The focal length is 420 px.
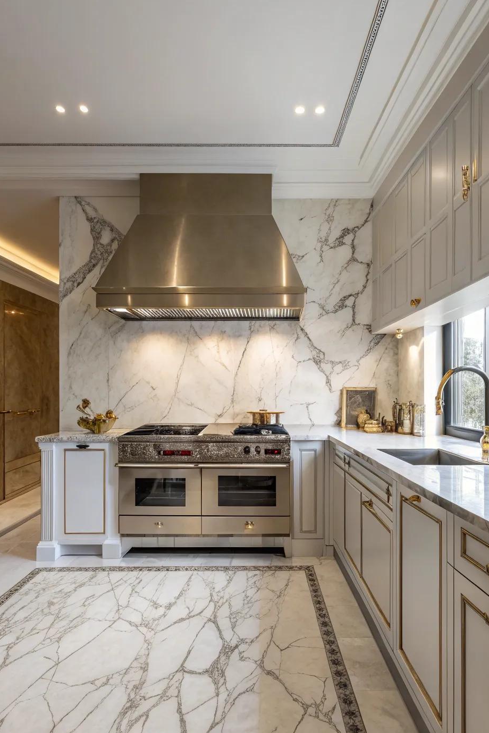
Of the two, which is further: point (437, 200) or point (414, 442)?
point (414, 442)

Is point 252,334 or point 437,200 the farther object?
point 252,334

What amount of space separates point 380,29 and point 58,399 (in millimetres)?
5729

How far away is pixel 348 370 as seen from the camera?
3440 mm

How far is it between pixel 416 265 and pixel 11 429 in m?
4.55

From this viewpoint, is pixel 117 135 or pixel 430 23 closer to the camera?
pixel 430 23

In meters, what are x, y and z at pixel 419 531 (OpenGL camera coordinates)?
(0.61, -0.57, -1.43)

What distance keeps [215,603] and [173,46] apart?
290cm

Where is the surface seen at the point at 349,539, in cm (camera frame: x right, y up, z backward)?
(63, -104, -248)

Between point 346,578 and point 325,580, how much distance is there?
14 cm

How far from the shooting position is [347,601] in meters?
2.31

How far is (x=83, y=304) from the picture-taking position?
3.47 m

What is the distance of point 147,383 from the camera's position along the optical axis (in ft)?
11.3

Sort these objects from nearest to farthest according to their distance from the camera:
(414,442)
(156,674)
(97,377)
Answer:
1. (156,674)
2. (414,442)
3. (97,377)

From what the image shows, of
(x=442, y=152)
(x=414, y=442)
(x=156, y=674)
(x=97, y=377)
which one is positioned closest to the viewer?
(x=156, y=674)

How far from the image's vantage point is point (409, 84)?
7.43ft

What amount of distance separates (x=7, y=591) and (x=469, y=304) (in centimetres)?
311

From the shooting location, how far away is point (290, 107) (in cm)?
258

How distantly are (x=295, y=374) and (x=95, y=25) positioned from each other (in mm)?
2447

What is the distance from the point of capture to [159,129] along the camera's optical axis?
9.25ft

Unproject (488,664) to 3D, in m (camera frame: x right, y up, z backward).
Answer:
(0.58, -0.71, -0.97)

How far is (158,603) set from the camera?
231cm

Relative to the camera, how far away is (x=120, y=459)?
9.57 feet
